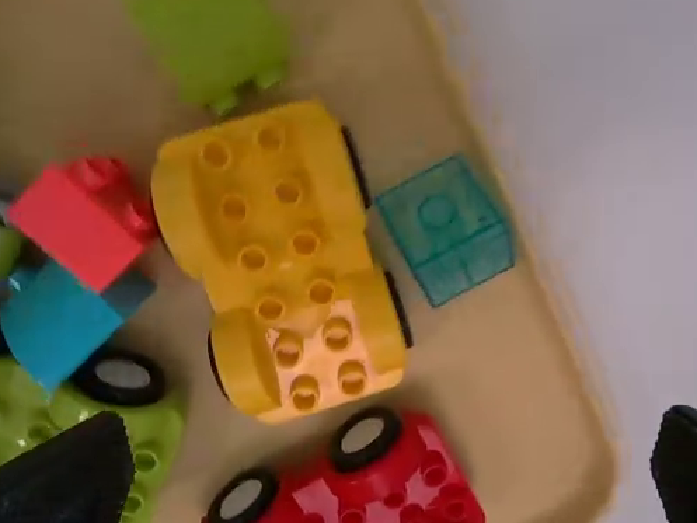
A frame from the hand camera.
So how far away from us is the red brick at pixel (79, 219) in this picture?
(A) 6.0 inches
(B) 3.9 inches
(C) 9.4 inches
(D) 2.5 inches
(A)
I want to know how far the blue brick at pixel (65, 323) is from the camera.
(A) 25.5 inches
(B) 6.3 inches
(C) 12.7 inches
(B)
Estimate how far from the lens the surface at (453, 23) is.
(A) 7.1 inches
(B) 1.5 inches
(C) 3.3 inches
(A)
